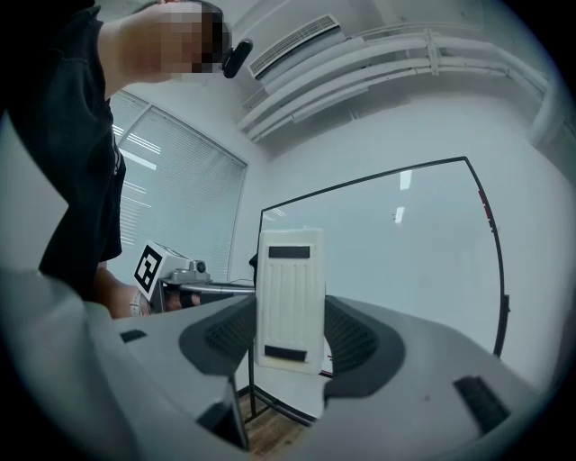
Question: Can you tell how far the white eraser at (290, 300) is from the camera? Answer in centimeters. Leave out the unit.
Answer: 8.7

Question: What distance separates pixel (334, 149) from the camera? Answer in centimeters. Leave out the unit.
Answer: 106.4

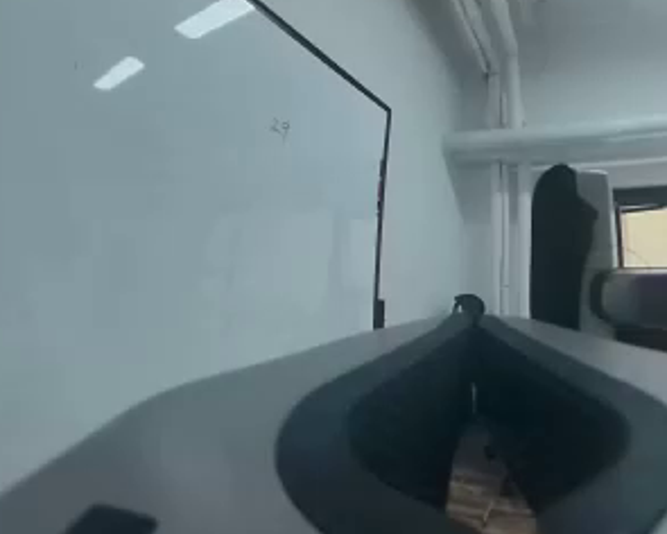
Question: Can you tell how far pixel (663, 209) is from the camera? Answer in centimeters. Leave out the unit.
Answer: 179.7

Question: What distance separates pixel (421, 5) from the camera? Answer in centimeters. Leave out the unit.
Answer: 168.5

